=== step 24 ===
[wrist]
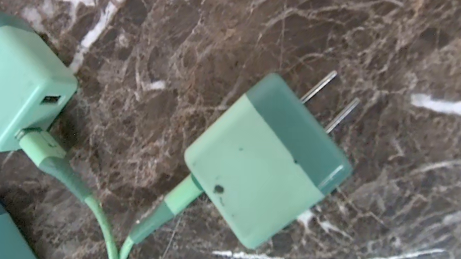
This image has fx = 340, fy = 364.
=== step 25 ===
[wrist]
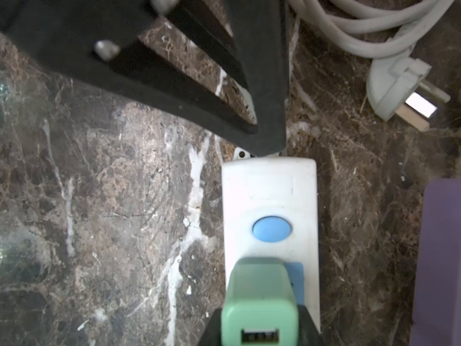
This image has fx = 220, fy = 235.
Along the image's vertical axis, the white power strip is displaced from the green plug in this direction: up.
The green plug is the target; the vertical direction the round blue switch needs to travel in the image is down.
